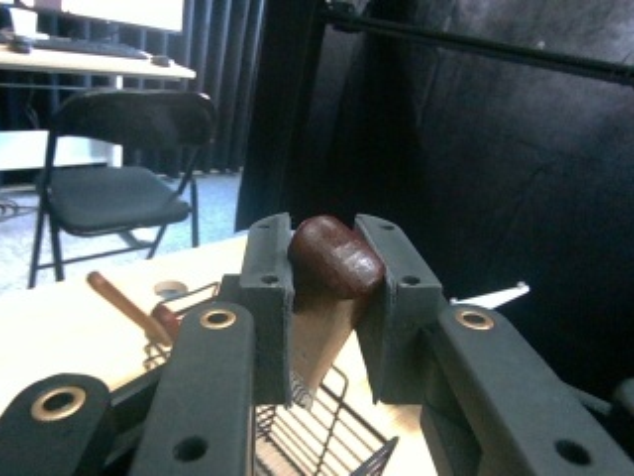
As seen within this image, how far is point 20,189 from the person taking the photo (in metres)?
1.966

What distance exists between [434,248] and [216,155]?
5.438ft

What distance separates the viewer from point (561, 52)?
1175 millimetres

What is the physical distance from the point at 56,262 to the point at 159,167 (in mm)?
1362

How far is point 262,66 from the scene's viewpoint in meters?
1.500

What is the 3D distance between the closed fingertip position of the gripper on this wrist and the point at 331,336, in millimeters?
24

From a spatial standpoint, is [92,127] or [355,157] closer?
[92,127]

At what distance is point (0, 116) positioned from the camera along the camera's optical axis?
5.530 feet

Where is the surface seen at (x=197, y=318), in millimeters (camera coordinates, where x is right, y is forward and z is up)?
(-20, 69, -13)

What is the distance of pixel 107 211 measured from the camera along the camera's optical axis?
1.101 meters

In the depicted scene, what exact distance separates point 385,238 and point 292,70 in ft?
4.890

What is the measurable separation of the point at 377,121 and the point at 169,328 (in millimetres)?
1402

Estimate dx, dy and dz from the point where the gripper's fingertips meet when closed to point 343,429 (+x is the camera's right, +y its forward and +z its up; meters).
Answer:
(0.026, 0.332, -0.191)

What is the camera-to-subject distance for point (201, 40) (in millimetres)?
2215

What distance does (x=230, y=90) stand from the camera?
247.9cm

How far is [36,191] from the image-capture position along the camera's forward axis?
1999 millimetres

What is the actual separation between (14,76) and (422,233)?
172.2 centimetres

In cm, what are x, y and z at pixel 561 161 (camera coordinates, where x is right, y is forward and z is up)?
(64.1, 118.3, 20.1)

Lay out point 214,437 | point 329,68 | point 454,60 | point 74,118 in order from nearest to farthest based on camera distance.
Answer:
point 214,437
point 74,118
point 454,60
point 329,68

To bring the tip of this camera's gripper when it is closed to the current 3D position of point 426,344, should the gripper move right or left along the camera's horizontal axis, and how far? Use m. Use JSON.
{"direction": "right", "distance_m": 0.019}

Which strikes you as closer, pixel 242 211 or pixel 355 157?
pixel 355 157

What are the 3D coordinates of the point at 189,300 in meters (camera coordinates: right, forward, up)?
(-0.177, 0.579, -0.086)

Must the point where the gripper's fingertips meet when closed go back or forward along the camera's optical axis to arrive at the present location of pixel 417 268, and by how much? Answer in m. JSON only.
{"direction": "back", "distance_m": 0.028}

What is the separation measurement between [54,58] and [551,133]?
1.483 metres

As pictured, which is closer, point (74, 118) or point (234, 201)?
point (74, 118)

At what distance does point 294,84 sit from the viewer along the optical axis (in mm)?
1480

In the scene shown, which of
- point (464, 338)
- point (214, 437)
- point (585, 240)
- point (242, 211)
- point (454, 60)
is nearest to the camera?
point (214, 437)
